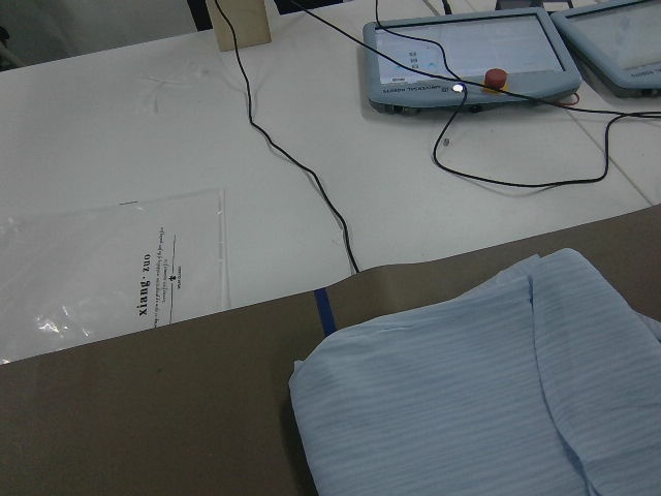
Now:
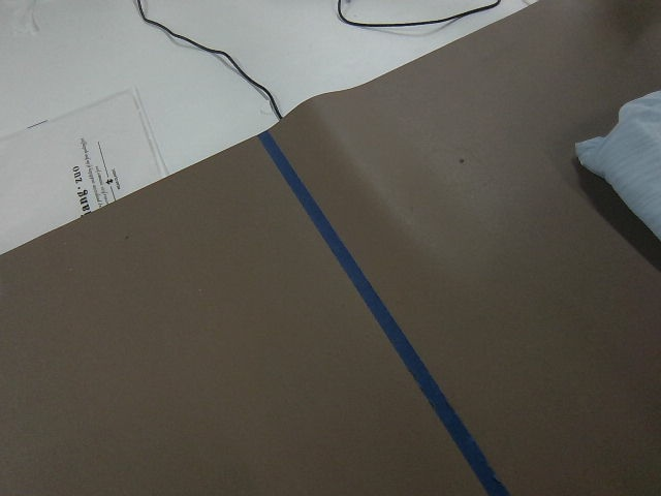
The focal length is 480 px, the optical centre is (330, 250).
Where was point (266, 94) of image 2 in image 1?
[342, 224]
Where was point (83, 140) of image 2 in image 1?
[162, 229]
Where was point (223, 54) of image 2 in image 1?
[312, 173]
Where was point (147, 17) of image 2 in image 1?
[253, 120]
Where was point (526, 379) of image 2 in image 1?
out of view
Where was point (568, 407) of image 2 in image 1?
out of view
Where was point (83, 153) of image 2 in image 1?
[158, 243]
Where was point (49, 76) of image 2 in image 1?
[152, 159]
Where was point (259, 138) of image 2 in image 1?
[315, 295]
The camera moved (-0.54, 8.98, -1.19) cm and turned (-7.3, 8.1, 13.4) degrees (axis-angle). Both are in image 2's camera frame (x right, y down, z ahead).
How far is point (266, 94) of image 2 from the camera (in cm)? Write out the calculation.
Same point in image 1: (342, 224)
Lens distortion: small
With the camera's turn undone = (342, 224) rotated by (7.3, -8.1, -13.4) degrees = (260, 168)
Parallax in y = 168 − 94 = 74 px
Pixels from centre = 168 − 250 = -82 px
Depth = (focal length × move down − pixels from centre × move ahead) / parallax = (480 × 8.98 − (-82) × (-1.19)) / 74 = (4310.4 − 97.58) / 74 = 4212.82 / 74 = 56.9 cm
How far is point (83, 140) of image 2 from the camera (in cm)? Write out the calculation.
Same point in image 1: (162, 229)
Lens distortion: small
With the camera's turn undone = (162, 229) rotated by (7.3, -8.1, -13.4) degrees = (72, 215)
Parallax in y = 215 − 140 = 75 px
Pixels from centre = 215 − 250 = -35 px
Depth = (focal length × move down − pixels from centre × move ahead) / parallax = (480 × 8.98 − (-35) × (-1.19)) / 75 = (4310.4 − 41.65) / 75 = 4268.75 / 75 = 56.9 cm
